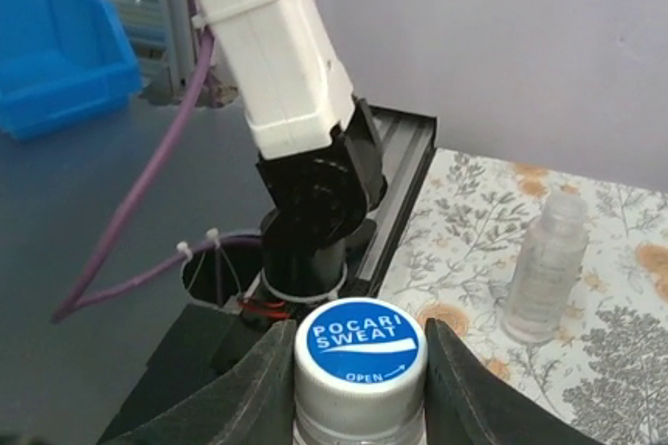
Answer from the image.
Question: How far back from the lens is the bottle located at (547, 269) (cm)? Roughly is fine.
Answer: approximately 40 centimetres

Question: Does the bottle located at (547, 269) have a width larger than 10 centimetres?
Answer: nope

